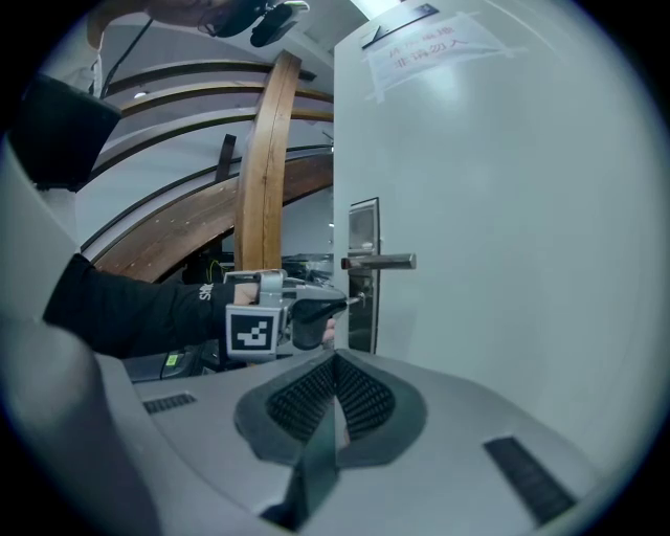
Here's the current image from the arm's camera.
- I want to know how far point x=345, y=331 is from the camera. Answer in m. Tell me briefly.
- The distance between the lens and point x=345, y=331 is 0.314 m.
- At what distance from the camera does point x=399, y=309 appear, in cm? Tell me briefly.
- Point x=399, y=309 lies at roughly 23.9 cm from the camera.
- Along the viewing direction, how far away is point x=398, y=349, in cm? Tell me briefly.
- Point x=398, y=349 lies at roughly 24.0 cm from the camera.
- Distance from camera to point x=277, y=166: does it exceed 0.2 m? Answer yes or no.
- Yes.
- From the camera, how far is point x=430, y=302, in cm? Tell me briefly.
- Point x=430, y=302 sits 20.5 cm from the camera.
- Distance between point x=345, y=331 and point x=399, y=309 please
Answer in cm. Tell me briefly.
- In the real scene, point x=345, y=331 and point x=399, y=309 are separated by 12.8 cm, point to point.
